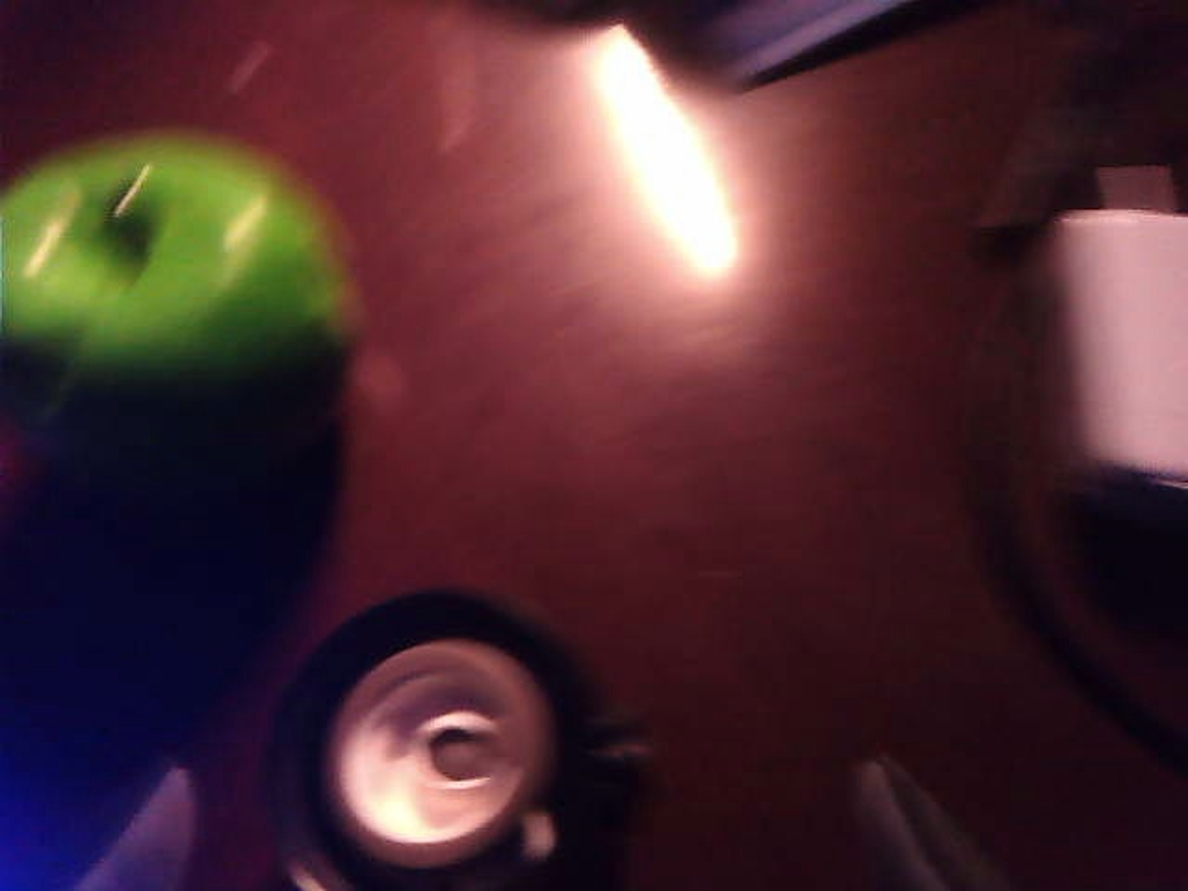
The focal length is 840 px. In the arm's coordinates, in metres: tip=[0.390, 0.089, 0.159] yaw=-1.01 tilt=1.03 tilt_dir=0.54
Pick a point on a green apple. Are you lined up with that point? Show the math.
Green apple: pixel (175, 297)
Spot straight below the gripper: (543, 810)
Offset right in the picture ~ -0.075 m
Offset up in the picture ~ 0.089 m
Picture right, in the arm's axes = (cos(yaw), sin(yaw)) = (cos(-1.01), sin(-1.01)) = (0.532, -0.847)
Picture up, in the arm's axes = (-sin(yaw), cos(yaw)) = (0.847, 0.532)
Move = offset right * picture right + offset up * picture up = -0.075 * (0.532, -0.847) + 0.089 * (0.847, 0.532) = (0.035, 0.111) m
Target = tip + move = (0.390, 0.089) + (0.035, 0.111) = (0.425, 0.200) m
Length of the move = sqrt(0.035**2 + 0.111**2) = 0.116 m
Lined up (within 0.02 m)? 0.116 >= 0.02, so no
